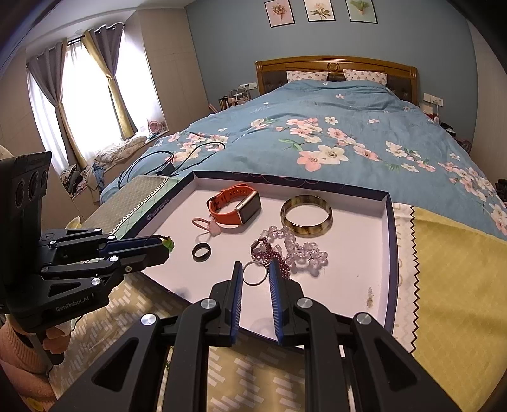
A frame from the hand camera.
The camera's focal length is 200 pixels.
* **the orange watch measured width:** 6.3 centimeters
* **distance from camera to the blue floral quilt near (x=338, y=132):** 62.4 centimeters
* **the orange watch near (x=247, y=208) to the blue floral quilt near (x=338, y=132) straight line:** 59.4 centimeters
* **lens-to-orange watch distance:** 23.3 centimeters
